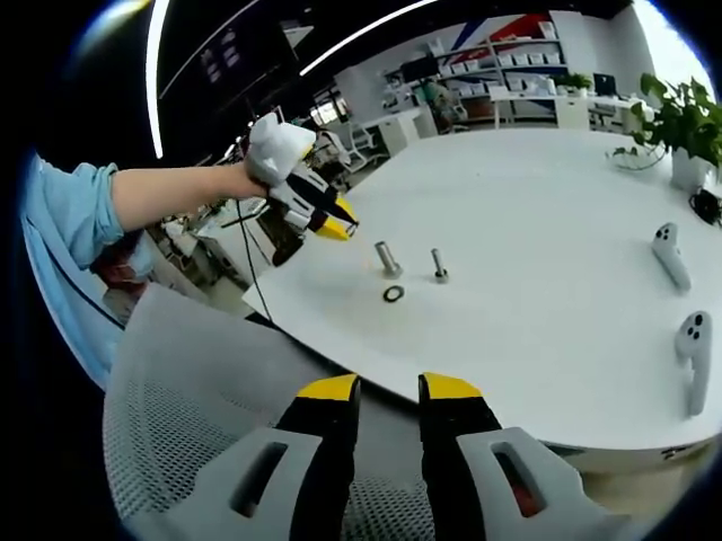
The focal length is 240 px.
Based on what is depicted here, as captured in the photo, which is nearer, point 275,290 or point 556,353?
point 556,353

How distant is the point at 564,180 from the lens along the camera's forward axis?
423 mm

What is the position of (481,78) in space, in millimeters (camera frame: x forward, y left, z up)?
(3580, -2196, 4181)

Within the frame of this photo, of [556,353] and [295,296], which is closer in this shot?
[556,353]

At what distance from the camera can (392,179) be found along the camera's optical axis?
806mm

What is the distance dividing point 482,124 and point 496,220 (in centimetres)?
514.1

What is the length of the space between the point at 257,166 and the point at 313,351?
294mm

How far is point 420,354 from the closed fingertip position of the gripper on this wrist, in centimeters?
16.9

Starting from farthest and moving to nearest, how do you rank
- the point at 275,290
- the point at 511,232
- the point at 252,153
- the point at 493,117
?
the point at 493,117
the point at 275,290
the point at 511,232
the point at 252,153

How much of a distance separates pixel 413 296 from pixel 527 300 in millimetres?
170

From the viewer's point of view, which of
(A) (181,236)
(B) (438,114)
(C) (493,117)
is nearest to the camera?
(A) (181,236)

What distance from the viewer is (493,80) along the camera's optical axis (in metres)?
3.449

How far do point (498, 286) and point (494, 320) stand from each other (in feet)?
0.190

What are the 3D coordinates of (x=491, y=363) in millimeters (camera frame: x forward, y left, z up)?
(236, -126, -107)

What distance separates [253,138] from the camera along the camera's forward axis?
0.208 metres

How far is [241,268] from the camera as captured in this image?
6.756ft

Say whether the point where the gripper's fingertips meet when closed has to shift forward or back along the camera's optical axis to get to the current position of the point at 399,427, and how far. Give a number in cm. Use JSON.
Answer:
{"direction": "forward", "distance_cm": 9.6}

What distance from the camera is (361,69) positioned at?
4211 millimetres

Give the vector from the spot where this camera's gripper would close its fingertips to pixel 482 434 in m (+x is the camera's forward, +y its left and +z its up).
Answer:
(-0.072, -0.020, 0.005)

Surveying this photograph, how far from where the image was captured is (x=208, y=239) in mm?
2167

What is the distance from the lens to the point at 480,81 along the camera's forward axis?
3.659m

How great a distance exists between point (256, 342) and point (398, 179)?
66.7 centimetres

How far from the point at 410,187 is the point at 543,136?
0.630m

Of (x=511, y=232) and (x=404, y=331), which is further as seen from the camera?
(x=511, y=232)

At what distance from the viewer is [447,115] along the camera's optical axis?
3.788 metres

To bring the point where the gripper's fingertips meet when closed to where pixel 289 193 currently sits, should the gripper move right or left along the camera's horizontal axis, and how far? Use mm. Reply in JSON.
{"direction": "left", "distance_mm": 129}

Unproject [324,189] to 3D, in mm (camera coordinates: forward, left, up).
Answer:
(334, 83, 119)
